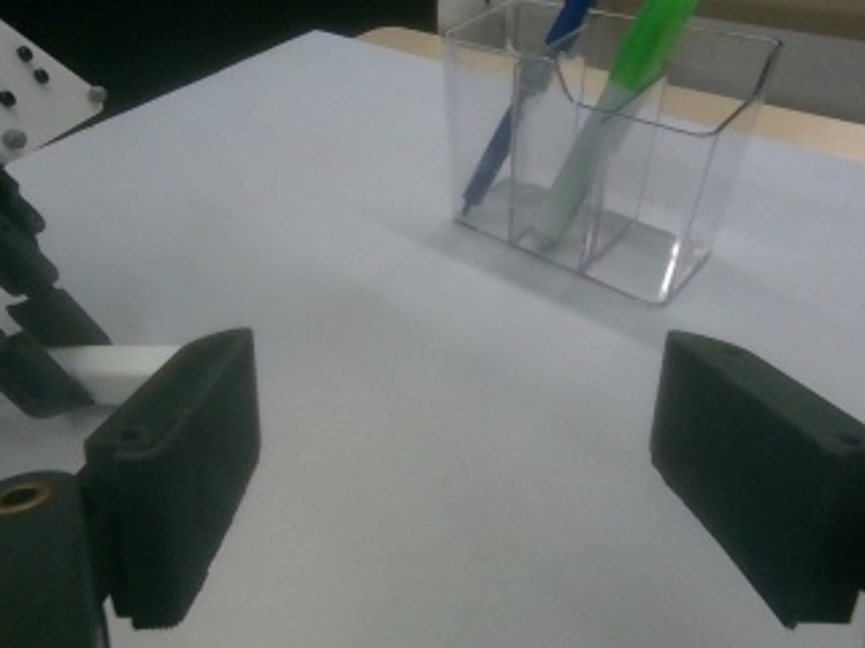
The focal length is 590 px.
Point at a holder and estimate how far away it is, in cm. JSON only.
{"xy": [658, 139], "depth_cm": 22.1}
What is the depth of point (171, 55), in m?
1.011
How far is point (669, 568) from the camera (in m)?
0.188
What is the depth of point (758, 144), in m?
0.366
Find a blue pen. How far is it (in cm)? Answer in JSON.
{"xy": [501, 139], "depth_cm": 27.4}
